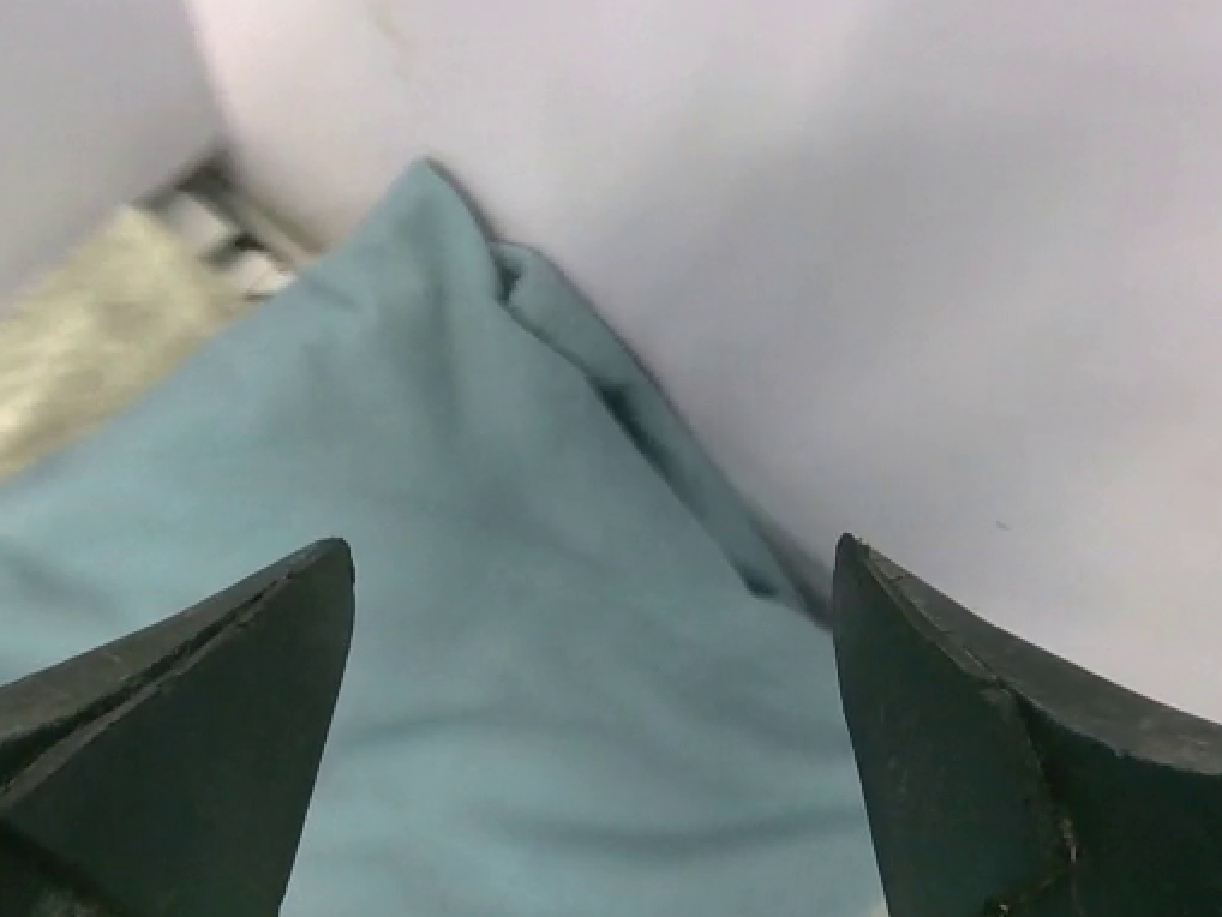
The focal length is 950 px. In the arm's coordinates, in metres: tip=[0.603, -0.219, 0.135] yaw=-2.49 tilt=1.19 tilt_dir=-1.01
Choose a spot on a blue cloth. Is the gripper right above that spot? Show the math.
Blue cloth: at (589, 812)
Where the gripper would land: (513, 642)
Error right in the picture ≈ 0.022 m
Error up in the picture ≈ -0.045 m
Picture right, in the arm's axes = (cos(yaw), sin(yaw)) = (cos(-2.49), sin(-2.49)) = (-0.795, -0.606)
Picture up, in the arm's axes = (-sin(yaw), cos(yaw)) = (0.606, -0.795)
Move = error right × picture right + error up × picture up = 0.022 × (-0.795, -0.606) + (-0.045) × (0.606, -0.795) = (-0.045, 0.022) m
New position = tip + move = (0.603, -0.219) + (-0.045, 0.022) = (0.558, -0.197) m
Length of the move = √((-0.045)² + 0.022²) = 0.050 m
Lined up (within 0.02 m)? 0.050 ≥ 0.02, so no
